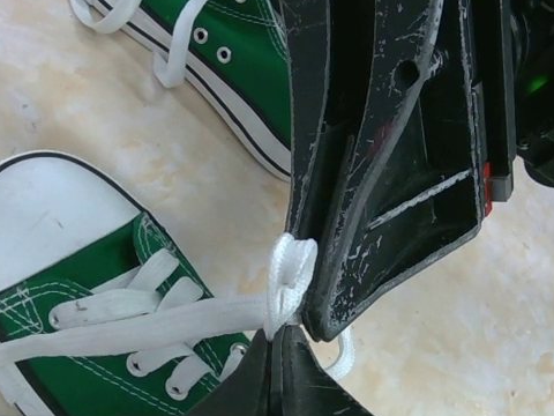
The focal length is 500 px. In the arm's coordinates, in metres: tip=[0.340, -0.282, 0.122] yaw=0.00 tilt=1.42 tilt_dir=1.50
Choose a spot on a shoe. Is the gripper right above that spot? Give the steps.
Shoe: pixel (216, 34)
Going straight down, the gripper lands at: (280, 338)
Gap right in the image ≈ -0.018 m
Gap up in the image ≈ 0.206 m
Image right, in the arm's axes = (cos(yaw), sin(yaw)) = (cos(0.00), sin(0.00)) = (1.000, 0.000)
Image up, in the arm's axes = (-sin(yaw), cos(yaw)) = (0.000, 1.000)
Move = gap right × image right + gap up × image up = -0.018 × (1.000, 0.000) + 0.206 × (0.000, 1.000) = (-0.018, 0.206) m
New position = tip + move = (0.340, -0.282) + (-0.018, 0.206) = (0.322, -0.076) m
Length of the move = √((-0.018)² + 0.206²) = 0.207 m
Lined up (within 0.02 m)? 0.207 ≥ 0.02, so no
